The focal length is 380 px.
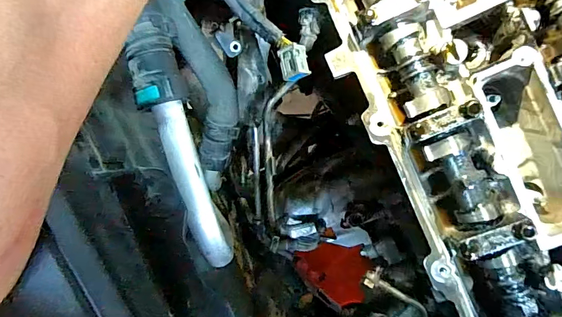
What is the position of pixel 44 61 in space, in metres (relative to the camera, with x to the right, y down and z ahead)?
(-0.065, -0.027, 0.106)

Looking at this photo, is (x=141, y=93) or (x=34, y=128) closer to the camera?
(x=34, y=128)

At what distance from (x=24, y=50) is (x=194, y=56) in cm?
19.7

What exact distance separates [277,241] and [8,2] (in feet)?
1.848

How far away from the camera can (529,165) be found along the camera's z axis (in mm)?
352

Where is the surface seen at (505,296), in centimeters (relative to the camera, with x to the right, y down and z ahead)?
(17.3, 10.6, 29.5)

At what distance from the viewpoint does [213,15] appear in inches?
16.83

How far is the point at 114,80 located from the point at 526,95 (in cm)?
32.0

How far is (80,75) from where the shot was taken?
0.388 ft

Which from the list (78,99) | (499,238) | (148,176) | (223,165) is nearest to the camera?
(78,99)

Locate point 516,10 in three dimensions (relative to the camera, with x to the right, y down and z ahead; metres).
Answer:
(0.183, -0.115, 0.296)

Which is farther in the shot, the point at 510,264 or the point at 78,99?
the point at 510,264

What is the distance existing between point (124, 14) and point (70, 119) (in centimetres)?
3.8

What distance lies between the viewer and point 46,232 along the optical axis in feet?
0.504

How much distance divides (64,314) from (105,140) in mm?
89

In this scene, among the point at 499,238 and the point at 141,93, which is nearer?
the point at 141,93

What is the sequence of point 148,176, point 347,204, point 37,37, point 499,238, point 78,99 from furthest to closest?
1. point 347,204
2. point 499,238
3. point 148,176
4. point 78,99
5. point 37,37

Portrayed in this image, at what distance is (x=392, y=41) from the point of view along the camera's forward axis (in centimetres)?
30.2

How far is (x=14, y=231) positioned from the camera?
0.381 ft

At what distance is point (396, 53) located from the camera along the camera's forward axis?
309mm

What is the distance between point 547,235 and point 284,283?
1.809ft

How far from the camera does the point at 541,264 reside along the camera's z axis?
302mm

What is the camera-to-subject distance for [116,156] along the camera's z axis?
0.700 ft
